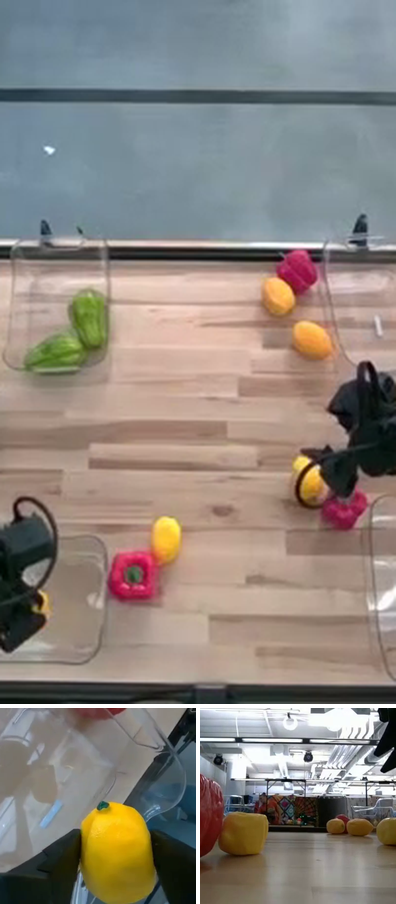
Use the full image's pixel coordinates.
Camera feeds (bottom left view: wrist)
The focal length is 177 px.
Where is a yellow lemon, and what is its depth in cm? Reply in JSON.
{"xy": [116, 852], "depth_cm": 8.7}
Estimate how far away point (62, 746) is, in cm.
22.0
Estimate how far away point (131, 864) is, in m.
0.087
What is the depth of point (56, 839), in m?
0.252
